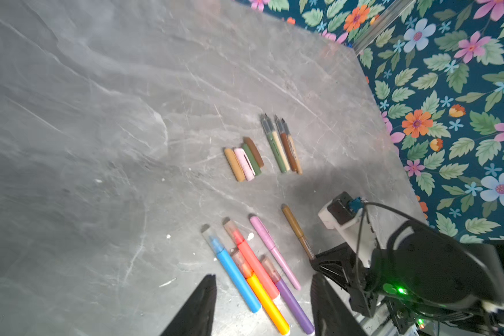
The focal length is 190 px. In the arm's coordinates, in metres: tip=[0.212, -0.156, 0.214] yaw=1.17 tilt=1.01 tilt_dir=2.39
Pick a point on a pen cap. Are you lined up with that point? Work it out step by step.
Pen cap: pixel (229, 225)
Going straight down, the gripper lands at: (190, 281)
Offset right in the picture ~ 0.042 m
Offset up in the picture ~ 0.069 m
Picture right, in the arm's axes = (cos(yaw), sin(yaw)) = (cos(1.17), sin(1.17)) = (0.390, 0.921)
Picture up, in the arm's axes = (-sin(yaw), cos(yaw)) = (-0.921, 0.390)
Move = offset right * picture right + offset up * picture up = 0.042 * (0.390, 0.921) + 0.069 * (-0.921, 0.390) = (-0.047, 0.066) m
New position = tip + move = (0.212, -0.156) + (-0.047, 0.066) = (0.165, -0.090) m
Length of the move = sqrt((-0.047)**2 + 0.066**2) = 0.081 m
Lined up (within 0.02 m)? 0.081 >= 0.02, so no
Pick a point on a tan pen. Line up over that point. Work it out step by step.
Tan pen: pixel (287, 211)
Going straight down, the gripper lands at: (190, 281)
Offset right in the picture ~ 0.152 m
Offset up in the picture ~ 0.103 m
Picture right, in the arm's axes = (cos(yaw), sin(yaw)) = (cos(1.17), sin(1.17)) = (0.390, 0.921)
Picture up, in the arm's axes = (-sin(yaw), cos(yaw)) = (-0.921, 0.390)
Move = offset right * picture right + offset up * picture up = 0.152 * (0.390, 0.921) + 0.103 * (-0.921, 0.390) = (-0.036, 0.180) m
New position = tip + move = (0.212, -0.156) + (-0.036, 0.180) = (0.176, 0.024) m
Length of the move = sqrt((-0.036)**2 + 0.180**2) = 0.184 m
Lined up before the move (within 0.02 m)? 0.184 >= 0.02, so no
